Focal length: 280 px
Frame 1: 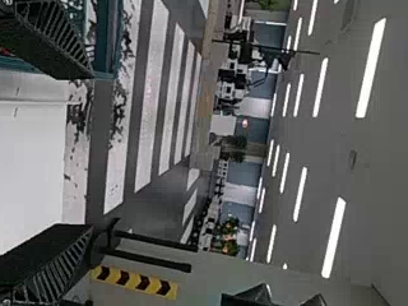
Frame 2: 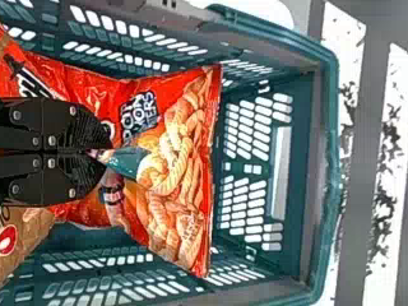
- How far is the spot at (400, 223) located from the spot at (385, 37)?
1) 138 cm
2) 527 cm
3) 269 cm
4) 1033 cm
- 1) 138 cm
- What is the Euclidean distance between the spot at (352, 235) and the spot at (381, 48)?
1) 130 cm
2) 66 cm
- 1) 130 cm
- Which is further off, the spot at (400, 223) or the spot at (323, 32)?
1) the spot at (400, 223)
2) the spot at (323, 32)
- 1) the spot at (400, 223)
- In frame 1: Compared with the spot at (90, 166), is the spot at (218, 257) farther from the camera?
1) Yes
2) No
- 1) Yes
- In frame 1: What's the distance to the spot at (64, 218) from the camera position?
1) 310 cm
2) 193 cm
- 2) 193 cm
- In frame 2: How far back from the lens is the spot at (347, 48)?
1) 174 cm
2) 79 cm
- 1) 174 cm
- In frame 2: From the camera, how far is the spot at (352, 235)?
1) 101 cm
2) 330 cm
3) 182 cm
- 3) 182 cm
